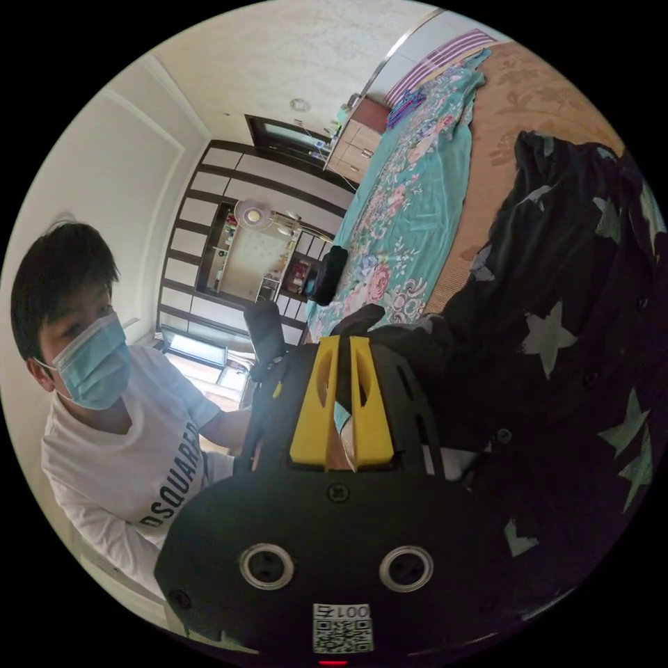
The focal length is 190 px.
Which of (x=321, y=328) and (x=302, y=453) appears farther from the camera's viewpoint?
(x=321, y=328)

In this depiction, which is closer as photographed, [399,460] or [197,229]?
[399,460]

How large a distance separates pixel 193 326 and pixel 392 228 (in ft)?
12.83

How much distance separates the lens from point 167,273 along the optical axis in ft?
8.68

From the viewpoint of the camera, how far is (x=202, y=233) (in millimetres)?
2589

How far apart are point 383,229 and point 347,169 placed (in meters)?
1.99

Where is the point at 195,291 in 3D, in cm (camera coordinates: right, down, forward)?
(-249.9, -89.8, 294.7)

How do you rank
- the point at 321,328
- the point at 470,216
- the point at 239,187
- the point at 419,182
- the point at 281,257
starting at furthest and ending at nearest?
1. the point at 281,257
2. the point at 239,187
3. the point at 321,328
4. the point at 419,182
5. the point at 470,216

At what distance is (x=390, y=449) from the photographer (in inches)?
2.38

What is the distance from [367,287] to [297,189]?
3.14 metres

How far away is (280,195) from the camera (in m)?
2.60

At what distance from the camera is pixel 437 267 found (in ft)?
1.05

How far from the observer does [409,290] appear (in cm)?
38.2

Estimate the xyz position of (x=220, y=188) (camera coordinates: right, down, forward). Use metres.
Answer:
(-1.907, -2.550, 2.333)

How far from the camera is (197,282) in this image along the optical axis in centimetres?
287.6

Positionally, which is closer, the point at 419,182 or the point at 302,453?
the point at 302,453

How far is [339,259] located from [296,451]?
34.96 inches

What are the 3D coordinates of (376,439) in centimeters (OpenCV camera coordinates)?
(1.5, 3.5, 6.4)

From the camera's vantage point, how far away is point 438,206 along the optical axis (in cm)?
34.5

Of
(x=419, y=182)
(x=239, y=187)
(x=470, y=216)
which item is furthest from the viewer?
(x=239, y=187)

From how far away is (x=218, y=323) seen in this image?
10.933ft

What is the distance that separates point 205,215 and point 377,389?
3.89 metres

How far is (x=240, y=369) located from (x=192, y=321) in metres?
1.33
